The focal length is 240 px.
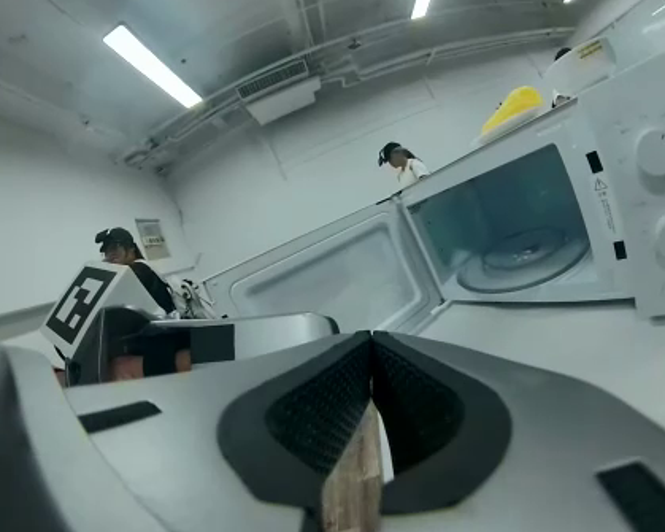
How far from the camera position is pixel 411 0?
180.8cm

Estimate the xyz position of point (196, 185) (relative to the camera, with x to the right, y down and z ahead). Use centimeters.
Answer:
(-229.3, -124.7, 363.0)

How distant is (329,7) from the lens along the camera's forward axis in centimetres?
181.4

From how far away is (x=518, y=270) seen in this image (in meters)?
0.319

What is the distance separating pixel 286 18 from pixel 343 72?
110.5 centimetres

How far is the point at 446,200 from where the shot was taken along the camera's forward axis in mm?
468

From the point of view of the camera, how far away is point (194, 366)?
116 mm

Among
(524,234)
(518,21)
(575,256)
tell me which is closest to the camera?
(575,256)

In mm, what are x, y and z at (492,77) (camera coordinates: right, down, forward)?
(2582, -3058, 2608)

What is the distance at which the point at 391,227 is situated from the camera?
41.4 cm

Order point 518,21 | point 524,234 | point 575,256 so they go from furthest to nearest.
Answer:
point 518,21 → point 524,234 → point 575,256

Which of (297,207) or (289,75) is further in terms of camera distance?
(297,207)

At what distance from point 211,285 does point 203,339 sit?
23.5 centimetres

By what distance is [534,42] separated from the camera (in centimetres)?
220.1

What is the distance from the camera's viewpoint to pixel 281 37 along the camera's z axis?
6.868 feet

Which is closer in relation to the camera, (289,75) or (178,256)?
(289,75)

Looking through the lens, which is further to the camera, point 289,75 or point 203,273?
point 203,273

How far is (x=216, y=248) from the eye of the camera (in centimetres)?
370.0

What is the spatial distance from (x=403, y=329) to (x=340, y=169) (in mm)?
3210

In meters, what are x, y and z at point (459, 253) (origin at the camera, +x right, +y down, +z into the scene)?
(0.275, -0.021, 0.476)

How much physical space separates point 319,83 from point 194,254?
3258mm

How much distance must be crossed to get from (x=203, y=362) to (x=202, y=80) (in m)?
3.637

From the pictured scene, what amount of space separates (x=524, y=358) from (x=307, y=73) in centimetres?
345.9
